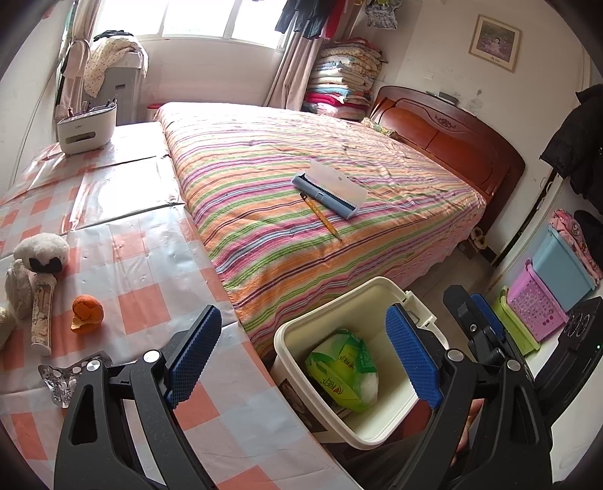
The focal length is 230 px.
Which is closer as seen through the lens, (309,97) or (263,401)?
(263,401)

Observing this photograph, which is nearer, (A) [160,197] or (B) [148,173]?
(A) [160,197]

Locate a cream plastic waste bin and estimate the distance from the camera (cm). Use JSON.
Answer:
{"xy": [381, 433], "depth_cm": 17.3}

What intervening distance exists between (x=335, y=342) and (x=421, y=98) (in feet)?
7.97

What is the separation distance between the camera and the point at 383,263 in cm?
52.3

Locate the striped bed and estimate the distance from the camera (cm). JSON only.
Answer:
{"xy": [301, 181], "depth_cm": 47.4}

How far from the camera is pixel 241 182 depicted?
1.480 feet

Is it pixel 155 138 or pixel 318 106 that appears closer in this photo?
pixel 155 138

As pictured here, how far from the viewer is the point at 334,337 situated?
14.42 inches

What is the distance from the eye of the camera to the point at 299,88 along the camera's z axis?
2244 mm

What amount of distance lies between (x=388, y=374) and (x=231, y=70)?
288.0cm

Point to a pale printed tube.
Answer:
(42,313)

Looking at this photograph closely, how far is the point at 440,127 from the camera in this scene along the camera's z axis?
167.5cm

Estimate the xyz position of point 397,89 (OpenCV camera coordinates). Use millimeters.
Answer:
(1019, -1699, 1908)

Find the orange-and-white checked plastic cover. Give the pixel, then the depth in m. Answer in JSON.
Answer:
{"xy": [124, 271], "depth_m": 0.230}

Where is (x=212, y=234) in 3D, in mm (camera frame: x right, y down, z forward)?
(-148, -23, 362)

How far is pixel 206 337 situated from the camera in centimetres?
9.4

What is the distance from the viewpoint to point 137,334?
183mm

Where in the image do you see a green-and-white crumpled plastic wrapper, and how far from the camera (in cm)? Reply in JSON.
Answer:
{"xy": [347, 369], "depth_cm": 32.7}

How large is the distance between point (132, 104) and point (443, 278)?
267.4 centimetres

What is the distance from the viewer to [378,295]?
1.163 feet

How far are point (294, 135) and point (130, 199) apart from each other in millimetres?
717
